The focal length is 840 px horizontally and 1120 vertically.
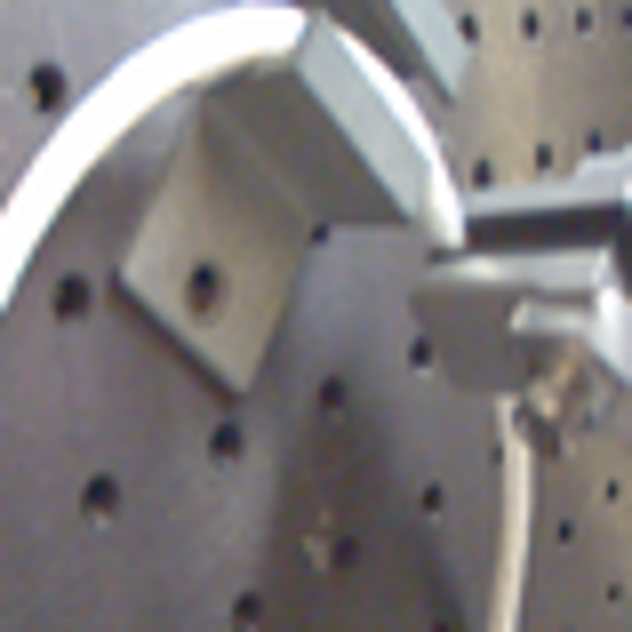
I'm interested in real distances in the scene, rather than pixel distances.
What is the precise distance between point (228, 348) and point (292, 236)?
0.063 ft

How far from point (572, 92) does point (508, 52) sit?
2.8cm

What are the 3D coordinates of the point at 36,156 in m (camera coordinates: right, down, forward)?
(-0.041, -0.018, 0.119)

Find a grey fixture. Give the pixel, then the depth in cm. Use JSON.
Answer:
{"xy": [292, 132], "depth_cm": 12.8}

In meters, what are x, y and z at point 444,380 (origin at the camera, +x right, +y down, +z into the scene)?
(0.027, 0.010, 0.178)

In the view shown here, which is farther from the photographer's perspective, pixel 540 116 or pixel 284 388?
pixel 540 116

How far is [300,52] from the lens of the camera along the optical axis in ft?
0.377

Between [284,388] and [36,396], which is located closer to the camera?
[36,396]

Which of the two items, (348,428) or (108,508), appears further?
(348,428)

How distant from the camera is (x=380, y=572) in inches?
6.62

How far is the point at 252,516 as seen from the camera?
0.147 metres

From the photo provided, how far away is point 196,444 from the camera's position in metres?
0.139

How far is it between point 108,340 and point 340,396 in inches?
2.12

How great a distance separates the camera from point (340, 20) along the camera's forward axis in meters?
0.141

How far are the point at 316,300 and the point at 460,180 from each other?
4.5 cm

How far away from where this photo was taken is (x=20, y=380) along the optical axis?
11.8 centimetres

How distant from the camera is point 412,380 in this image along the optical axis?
17.2cm

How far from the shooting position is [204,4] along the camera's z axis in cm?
13.6
